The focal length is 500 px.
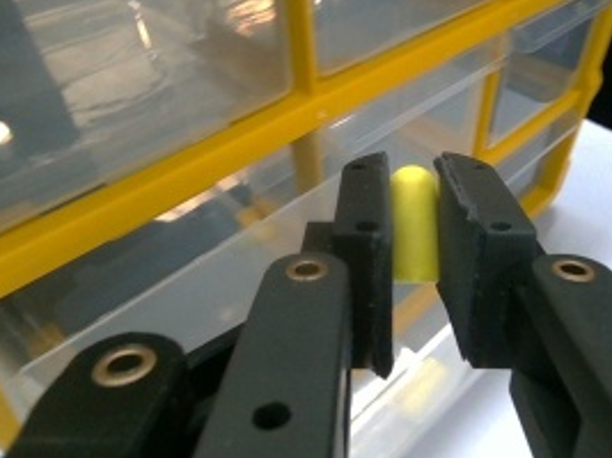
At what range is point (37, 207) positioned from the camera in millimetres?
140

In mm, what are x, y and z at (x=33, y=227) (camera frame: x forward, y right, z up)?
(138, -69, 0)

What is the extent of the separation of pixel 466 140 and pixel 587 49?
13.4cm

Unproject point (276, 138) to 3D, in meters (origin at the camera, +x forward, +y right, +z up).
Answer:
(0.170, -0.009, 0.030)

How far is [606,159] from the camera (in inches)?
18.48

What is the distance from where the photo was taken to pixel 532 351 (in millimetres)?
73

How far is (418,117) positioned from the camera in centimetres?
23.0

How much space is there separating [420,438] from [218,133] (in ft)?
0.753

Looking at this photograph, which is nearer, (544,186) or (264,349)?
(264,349)

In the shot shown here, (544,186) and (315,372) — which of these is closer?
(315,372)

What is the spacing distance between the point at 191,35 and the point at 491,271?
11.0cm

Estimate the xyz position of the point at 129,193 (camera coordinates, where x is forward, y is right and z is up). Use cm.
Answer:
(14.6, -4.8, 1.0)

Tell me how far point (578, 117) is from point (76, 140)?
340 mm

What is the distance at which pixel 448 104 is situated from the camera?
9.41 inches

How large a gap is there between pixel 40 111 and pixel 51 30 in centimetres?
1.9

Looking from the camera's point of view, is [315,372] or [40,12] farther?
[40,12]

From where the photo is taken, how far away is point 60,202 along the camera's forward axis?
0.467 feet

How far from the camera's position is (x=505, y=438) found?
290mm

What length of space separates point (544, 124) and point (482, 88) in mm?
100

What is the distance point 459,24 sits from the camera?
20.4cm

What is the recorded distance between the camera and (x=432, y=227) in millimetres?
102

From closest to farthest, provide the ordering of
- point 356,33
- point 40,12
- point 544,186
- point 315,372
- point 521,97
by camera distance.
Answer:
point 315,372 < point 40,12 < point 356,33 < point 521,97 < point 544,186

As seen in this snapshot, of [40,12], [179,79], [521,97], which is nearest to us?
[40,12]
